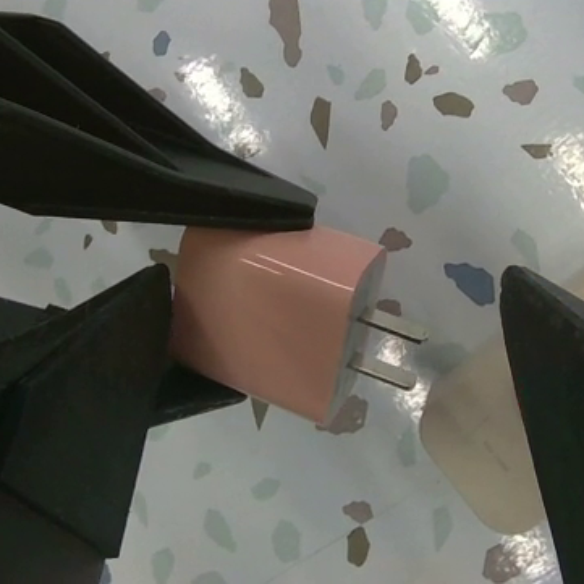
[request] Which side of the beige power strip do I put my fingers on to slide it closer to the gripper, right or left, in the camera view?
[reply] right
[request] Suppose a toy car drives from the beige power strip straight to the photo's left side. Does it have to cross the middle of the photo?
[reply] yes
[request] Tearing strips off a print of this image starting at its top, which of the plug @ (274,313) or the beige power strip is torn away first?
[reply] the plug
